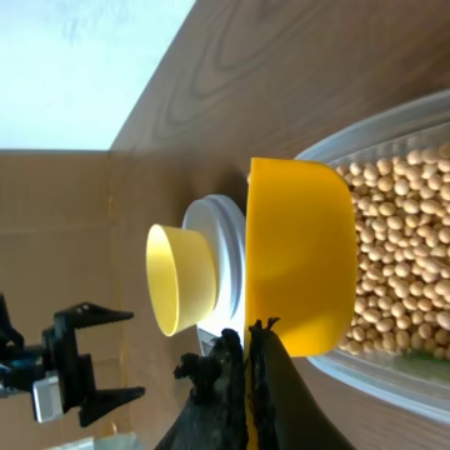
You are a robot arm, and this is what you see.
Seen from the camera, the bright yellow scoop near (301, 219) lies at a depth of 116 mm.
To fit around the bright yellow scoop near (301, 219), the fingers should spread 32 mm.
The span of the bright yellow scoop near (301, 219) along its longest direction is 57 mm.
